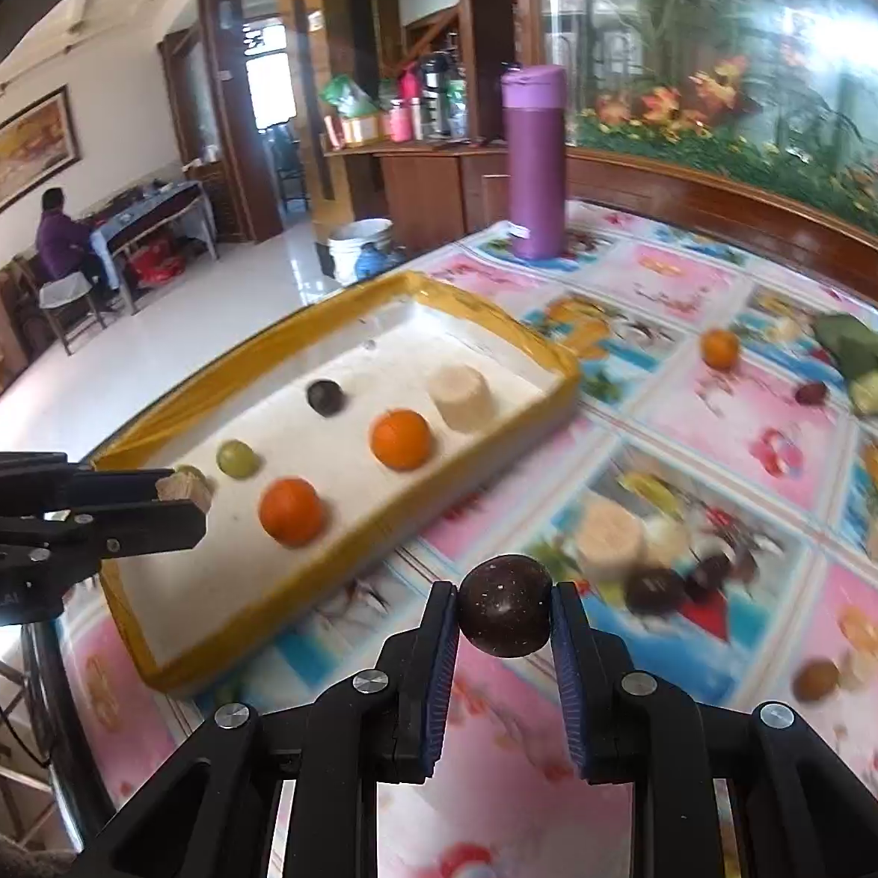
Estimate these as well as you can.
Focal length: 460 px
Q: narrower than 0.079m, the orange at (399,440)?
A: Yes.
Q: Tell me the distance from the camera to the beige chunk at (458,390). I need it in meters.
A: Approximately 0.265m.
Q: i need the depth for the orange at (399,440)
I need it in meters.
A: Approximately 0.245m.
Q: How far apart are the beige chunk at (458,390) and the orange at (399,440) in real space, point to point, in meters?
A: Approximately 0.047m.
